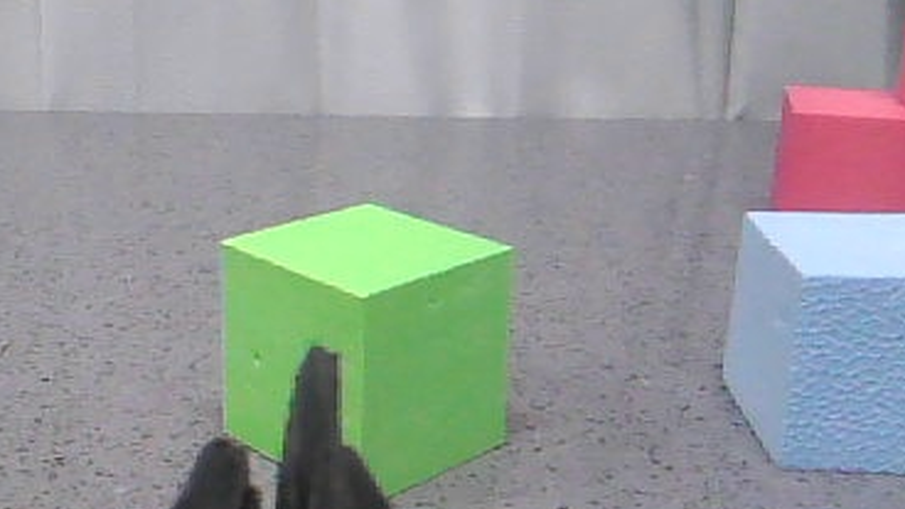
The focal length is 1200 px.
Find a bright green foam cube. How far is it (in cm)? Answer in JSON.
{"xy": [402, 296], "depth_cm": 31.2}
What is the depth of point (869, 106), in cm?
52.3
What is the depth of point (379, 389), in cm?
31.5
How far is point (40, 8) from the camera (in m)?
0.786
